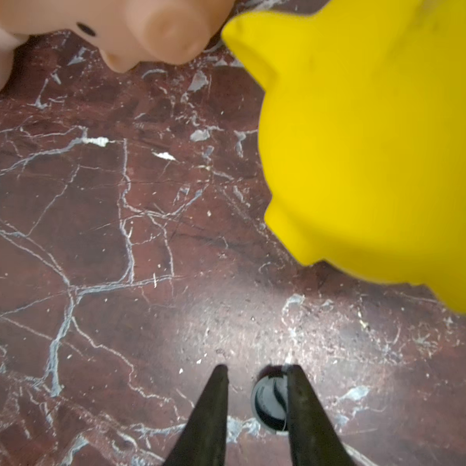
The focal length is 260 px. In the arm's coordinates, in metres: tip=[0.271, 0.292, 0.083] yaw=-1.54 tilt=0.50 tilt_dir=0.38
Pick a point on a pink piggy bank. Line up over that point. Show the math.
Pink piggy bank: at (136, 31)
Going straight down, the gripper lands at: (278, 315)
Offset right in the picture ≈ -0.054 m
Offset up in the picture ≈ 0.129 m
Picture right, in the arm's axes = (cos(yaw), sin(yaw)) = (cos(-1.54), sin(-1.54)) = (0.031, -1.000)
Picture up, in the arm's axes = (-sin(yaw), cos(yaw)) = (1.000, 0.031)
Move = offset right × picture right + offset up × picture up = -0.054 × (0.031, -1.000) + 0.129 × (1.000, 0.031) = (0.127, 0.058) m
New position = tip + move = (0.271, 0.292) + (0.127, 0.058) = (0.398, 0.350) m
Length of the move = √(0.127² + 0.058²) = 0.140 m
Already lined up (within 0.02 m)? 0.140 ≥ 0.02, so no
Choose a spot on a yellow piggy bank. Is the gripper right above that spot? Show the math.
Yellow piggy bank: at (393, 76)
Going straight down, the gripper lands at: (278, 315)
Offset right in the picture ≈ 0.039 m
Offset up in the picture ≈ 0.086 m
Picture right, in the arm's axes = (cos(yaw), sin(yaw)) = (cos(-1.54), sin(-1.54)) = (0.031, -1.000)
Picture up, in the arm's axes = (-sin(yaw), cos(yaw)) = (1.000, 0.031)
Move = offset right × picture right + offset up × picture up = 0.039 × (0.031, -1.000) + 0.086 × (1.000, 0.031) = (0.087, -0.036) m
New position = tip + move = (0.271, 0.292) + (0.087, -0.036) = (0.358, 0.256) m
Length of the move = √(0.087² + (-0.036)²) = 0.094 m
Lined up (within 0.02 m)? 0.094 ≥ 0.02, so no
